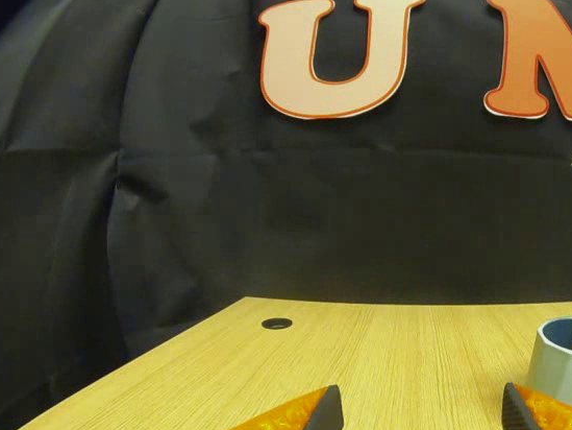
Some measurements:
Q1. i need the depth for pixel <533, 29>
A1. Pixel <533, 29> sits about 17.3in away.

Q2. Based on this photo, what's the distance between pixel <352, 108> and pixel <426, 102>?
A2. It's about 5.4in.

Q3. Please report the distance between the lens and pixel <426, 102>.
A3. Around 21.7in.

Q4. Could you work out the distance between pixel <533, 29> and pixel <307, 221>?
A4. My estimate is 25.5in.

Q5. Tell me the distance from the viewpoint to pixel <307, 221>.
A5. The camera is 26.2in from pixel <307, 221>.

